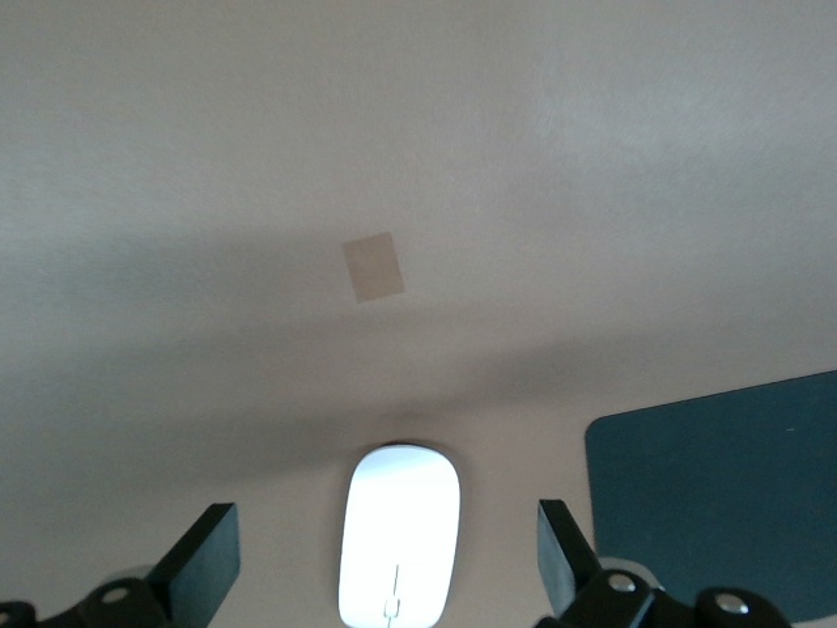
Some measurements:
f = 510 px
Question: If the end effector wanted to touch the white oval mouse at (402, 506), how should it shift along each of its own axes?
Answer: 0.001 m to the left; 0.044 m down; 0.096 m forward

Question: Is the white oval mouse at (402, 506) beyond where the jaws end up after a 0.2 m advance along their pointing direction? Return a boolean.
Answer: false

